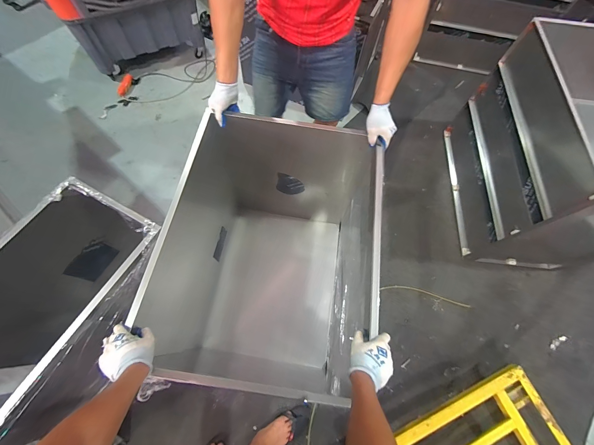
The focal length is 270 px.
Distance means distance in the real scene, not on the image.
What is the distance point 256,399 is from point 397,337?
736 mm

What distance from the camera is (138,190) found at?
156.4 centimetres

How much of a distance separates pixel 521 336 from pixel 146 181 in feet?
7.20

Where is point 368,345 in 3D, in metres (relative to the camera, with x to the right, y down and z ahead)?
(0.169, 0.289, 0.629)

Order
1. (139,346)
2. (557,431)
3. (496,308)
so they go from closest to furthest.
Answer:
(139,346), (557,431), (496,308)

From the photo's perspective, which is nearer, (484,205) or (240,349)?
(240,349)

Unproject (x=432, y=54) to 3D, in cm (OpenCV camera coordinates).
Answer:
(102.8, -127.7, 202.5)

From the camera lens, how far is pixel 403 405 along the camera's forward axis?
3.909ft

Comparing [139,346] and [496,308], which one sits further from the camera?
[496,308]

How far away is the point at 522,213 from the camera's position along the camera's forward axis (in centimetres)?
116.9

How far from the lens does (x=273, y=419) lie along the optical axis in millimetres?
1147

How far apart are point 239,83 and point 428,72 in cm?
143.9

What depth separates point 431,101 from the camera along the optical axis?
1.97 m

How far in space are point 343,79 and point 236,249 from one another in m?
0.97

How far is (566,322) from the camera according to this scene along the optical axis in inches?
55.41

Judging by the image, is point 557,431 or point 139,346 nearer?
point 139,346

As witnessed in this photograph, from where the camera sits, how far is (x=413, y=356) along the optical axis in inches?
51.21

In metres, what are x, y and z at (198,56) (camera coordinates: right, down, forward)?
(-0.723, -1.225, 1.965)

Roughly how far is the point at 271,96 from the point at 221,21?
1.145 ft

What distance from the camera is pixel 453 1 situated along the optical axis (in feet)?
5.81

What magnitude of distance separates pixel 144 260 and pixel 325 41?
0.93 meters

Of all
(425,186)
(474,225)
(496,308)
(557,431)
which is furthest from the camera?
(425,186)

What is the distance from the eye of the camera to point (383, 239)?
1564 mm
